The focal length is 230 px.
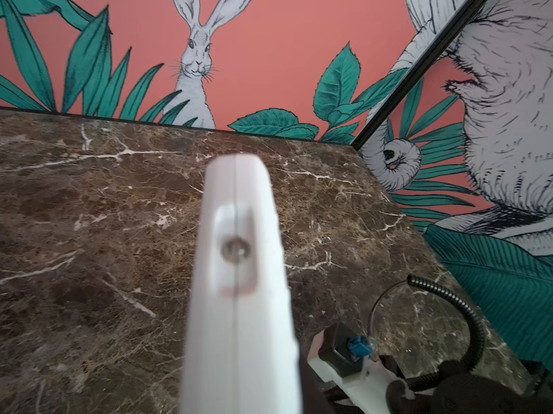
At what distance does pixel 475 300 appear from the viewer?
0.716 meters

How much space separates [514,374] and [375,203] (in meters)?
0.436

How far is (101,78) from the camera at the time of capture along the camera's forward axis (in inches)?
16.32

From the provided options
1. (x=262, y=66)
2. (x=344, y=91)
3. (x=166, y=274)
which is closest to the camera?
(x=166, y=274)

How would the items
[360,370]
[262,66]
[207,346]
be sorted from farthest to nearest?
1. [262,66]
2. [360,370]
3. [207,346]

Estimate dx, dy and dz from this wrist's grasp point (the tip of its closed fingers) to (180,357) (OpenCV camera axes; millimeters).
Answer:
(-104, 119, 176)

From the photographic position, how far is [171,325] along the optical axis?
0.301 meters

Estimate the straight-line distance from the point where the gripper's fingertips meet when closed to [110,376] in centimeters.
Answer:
26.3

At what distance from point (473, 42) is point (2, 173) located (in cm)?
106.8

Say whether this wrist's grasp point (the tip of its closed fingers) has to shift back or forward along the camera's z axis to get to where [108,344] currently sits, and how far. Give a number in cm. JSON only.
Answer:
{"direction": "forward", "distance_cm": 16.3}

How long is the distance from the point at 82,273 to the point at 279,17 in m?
0.568

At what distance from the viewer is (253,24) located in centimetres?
47.4

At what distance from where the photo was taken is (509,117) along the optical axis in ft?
2.079

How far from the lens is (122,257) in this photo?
317mm

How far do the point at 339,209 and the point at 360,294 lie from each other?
0.683 ft

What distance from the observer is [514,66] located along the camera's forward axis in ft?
2.038

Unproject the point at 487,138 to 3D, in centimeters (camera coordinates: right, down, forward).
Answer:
(54.8, -17.0, 66.8)

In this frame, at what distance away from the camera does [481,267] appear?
0.696 meters

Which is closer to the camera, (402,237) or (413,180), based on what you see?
(402,237)

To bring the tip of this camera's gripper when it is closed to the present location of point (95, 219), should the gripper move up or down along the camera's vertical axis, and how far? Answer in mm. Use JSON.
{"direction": "up", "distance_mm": 30}

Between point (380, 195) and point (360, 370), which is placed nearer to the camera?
point (360, 370)

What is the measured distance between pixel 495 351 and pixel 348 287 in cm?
37.9

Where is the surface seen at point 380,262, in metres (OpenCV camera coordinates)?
(0.240, 0.120, 0.581)

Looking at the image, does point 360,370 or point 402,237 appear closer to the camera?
point 360,370

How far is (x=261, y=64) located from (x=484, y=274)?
78.1cm

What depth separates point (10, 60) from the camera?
13.21 inches

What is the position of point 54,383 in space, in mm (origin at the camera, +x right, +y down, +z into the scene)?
(-229, 170, 221)
